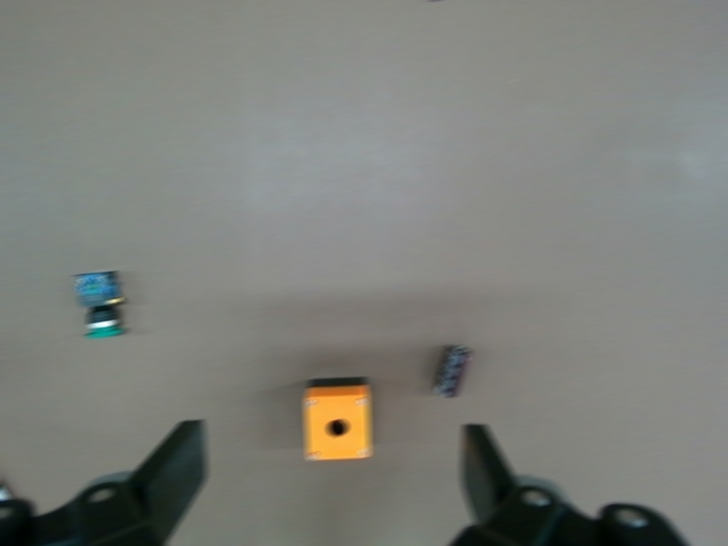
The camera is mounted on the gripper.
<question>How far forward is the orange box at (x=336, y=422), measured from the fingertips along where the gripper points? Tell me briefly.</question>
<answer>Something like 35.3 cm.</answer>
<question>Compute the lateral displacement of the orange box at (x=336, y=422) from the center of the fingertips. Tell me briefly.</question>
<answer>Probably 2.2 cm left.</answer>
